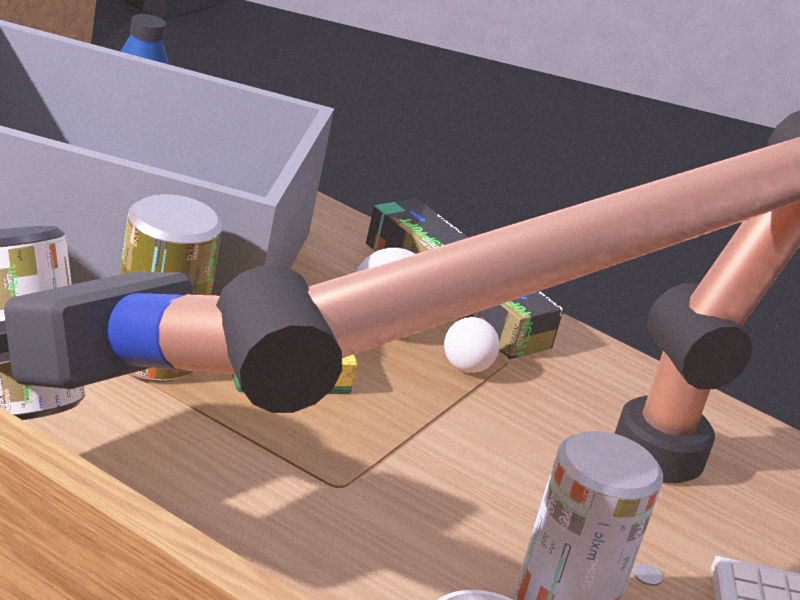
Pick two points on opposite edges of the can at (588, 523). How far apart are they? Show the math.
Physical size: about 6.4 cm
Endpoints: (540, 509), (641, 540)
Size in pixels = sqrt((641 - 540)^2 + (540 - 509)^2) = 106 px
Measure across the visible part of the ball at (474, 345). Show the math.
Physical size: about 4.1 cm
Endpoints: (444, 345), (498, 345)
Size in pixels = 498 - 444 = 54 px
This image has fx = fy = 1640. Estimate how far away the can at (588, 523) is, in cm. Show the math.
Depth = focal length * physical size / size in pixels = 1640 * 6.4 / 106 = 99.0 cm
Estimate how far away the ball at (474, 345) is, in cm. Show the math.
Depth = focal length * physical size / size in pixels = 1640 * 4.1 / 54 = 124.5 cm
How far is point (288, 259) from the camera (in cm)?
133.5
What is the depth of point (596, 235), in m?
0.968
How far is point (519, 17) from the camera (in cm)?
417.5
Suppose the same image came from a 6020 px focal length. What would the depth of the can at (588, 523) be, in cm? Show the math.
Depth = focal length * physical size / size in pixels = 6020 * 6.4 / 106 = 363.5 cm
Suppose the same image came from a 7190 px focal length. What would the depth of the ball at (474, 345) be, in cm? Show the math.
Depth = focal length * physical size / size in pixels = 7190 * 4.1 / 54 = 545.9 cm
